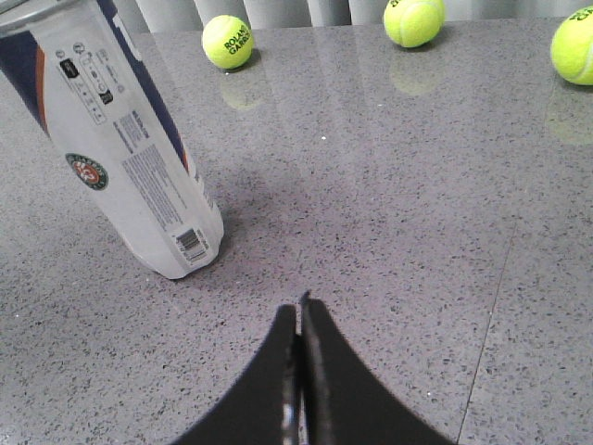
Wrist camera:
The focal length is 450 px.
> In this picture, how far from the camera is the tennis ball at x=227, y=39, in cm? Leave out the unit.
58.3
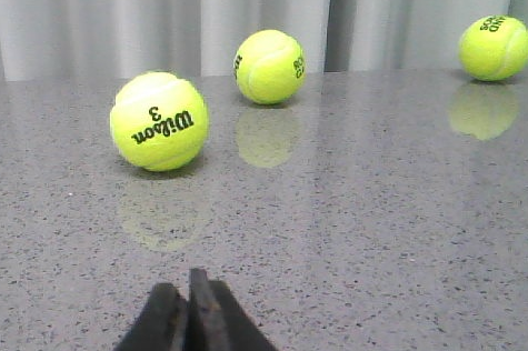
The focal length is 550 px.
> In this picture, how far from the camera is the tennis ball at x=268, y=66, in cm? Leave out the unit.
47.7
